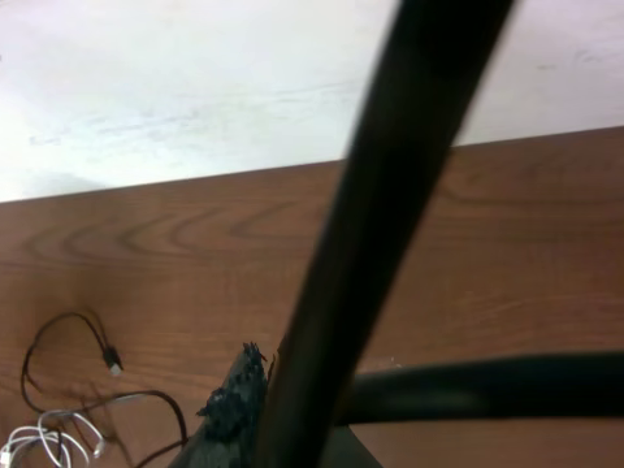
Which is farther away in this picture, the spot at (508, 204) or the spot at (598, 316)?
It would be the spot at (508, 204).
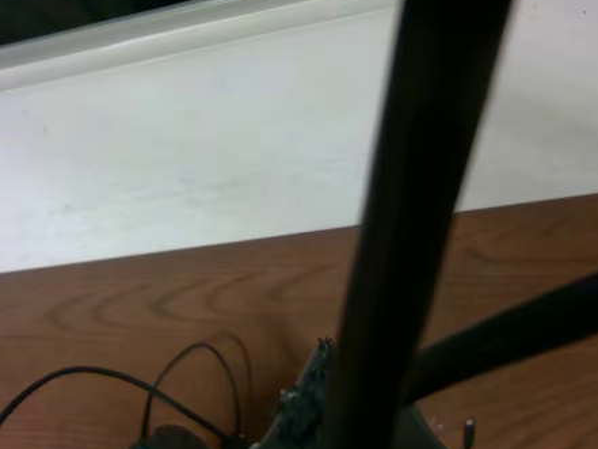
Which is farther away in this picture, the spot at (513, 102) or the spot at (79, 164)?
It would be the spot at (79, 164).
